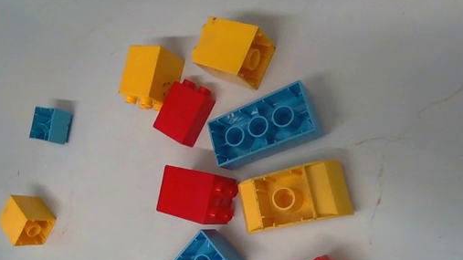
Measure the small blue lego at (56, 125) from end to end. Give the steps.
Physical size ~ 3.8 cm
Edges: (33, 121), (70, 128)
Size in the image = sqrt((70 - 33)**2 + (128 - 121)**2) = 38 px
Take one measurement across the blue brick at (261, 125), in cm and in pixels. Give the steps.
Physical size ~ 3.4 cm
Edges: (252, 102), (273, 154)
Size in the image = sqrt((273 - 252)**2 + (154 - 102)**2) = 56 px
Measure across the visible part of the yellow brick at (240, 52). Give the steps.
Physical size ~ 4.7 cm
Edges: (201, 37), (267, 63)
Size in the image = sqrt((267 - 201)**2 + (63 - 37)**2) = 71 px
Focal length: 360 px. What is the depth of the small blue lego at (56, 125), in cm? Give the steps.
Distance = focal length * physical size / size in the image = 360 * 3.8 / 38 = 36.0 cm
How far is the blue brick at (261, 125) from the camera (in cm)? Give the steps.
Distance = focal length * physical size / size in the image = 360 * 3.4 / 56 = 21.9 cm
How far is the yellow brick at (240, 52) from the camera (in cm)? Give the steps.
Distance = focal length * physical size / size in the image = 360 * 4.7 / 71 = 23.8 cm
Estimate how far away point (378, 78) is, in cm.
20.2
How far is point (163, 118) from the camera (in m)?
0.27
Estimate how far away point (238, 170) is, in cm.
24.2
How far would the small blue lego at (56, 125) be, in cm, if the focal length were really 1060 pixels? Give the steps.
Distance = focal length * physical size / size in the image = 1060 * 3.8 / 38 = 106.0 cm
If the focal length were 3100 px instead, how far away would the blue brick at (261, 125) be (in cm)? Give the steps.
Distance = focal length * physical size / size in the image = 3100 * 3.4 / 56 = 188.2 cm
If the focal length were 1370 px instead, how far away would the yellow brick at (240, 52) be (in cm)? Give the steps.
Distance = focal length * physical size / size in the image = 1370 * 4.7 / 71 = 90.7 cm
